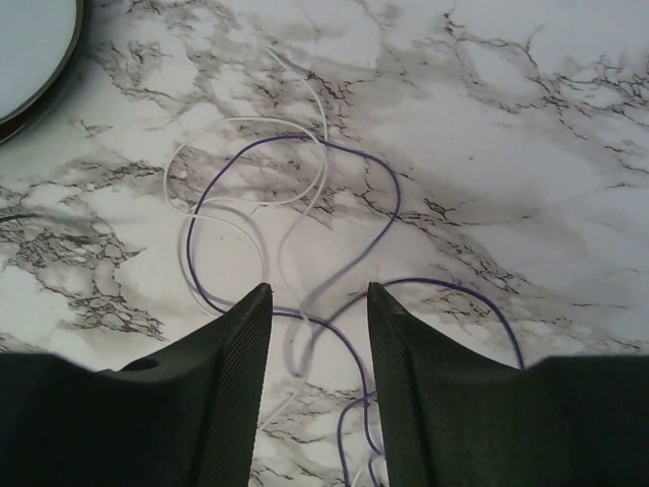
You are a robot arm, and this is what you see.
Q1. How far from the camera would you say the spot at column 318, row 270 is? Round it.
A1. Approximately 9 inches

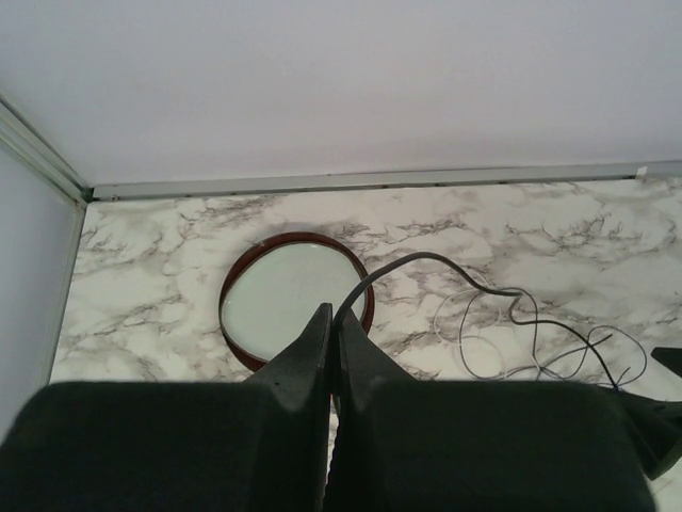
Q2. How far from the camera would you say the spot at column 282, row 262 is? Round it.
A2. Approximately 23 inches

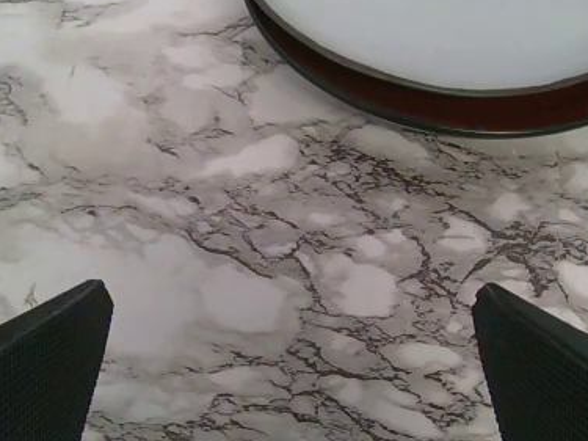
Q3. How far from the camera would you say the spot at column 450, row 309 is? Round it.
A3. Approximately 9 inches

